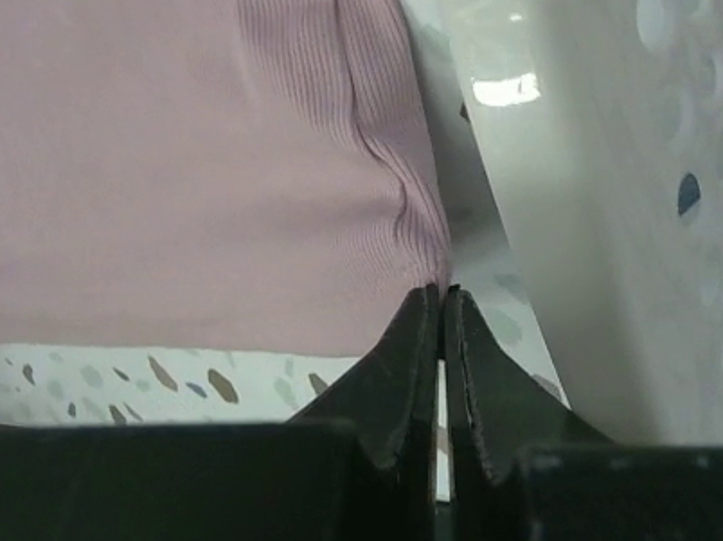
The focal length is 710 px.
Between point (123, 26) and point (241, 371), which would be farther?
point (241, 371)

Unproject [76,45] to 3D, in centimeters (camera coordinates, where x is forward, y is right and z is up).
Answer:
(24.2, -9.4, 7.5)

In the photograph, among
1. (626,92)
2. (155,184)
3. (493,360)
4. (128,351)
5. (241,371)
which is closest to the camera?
(626,92)

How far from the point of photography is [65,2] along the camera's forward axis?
0.232 metres

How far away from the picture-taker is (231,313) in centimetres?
27.0

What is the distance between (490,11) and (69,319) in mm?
325

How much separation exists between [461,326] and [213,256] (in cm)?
15.8

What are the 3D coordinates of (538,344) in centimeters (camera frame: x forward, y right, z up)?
(20.3, 5.1, -2.1)

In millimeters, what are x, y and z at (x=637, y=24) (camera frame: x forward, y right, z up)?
(73, 30, 27)

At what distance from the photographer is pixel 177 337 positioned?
304 mm

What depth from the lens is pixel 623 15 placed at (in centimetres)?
7.0

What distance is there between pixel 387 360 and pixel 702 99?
0.055 meters

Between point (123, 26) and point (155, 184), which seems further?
point (155, 184)

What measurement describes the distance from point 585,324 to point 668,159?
0.022 meters

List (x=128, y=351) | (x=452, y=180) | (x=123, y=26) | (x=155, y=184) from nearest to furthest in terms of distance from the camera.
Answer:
(x=452, y=180)
(x=123, y=26)
(x=155, y=184)
(x=128, y=351)

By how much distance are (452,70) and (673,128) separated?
9.5cm

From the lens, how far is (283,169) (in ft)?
0.688

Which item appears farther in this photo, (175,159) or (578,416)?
(175,159)

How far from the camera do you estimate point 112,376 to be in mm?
375

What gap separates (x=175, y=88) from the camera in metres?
0.223

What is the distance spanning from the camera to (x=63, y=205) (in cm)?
29.9

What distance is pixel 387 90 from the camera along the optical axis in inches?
6.90

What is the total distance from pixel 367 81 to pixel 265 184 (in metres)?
0.056
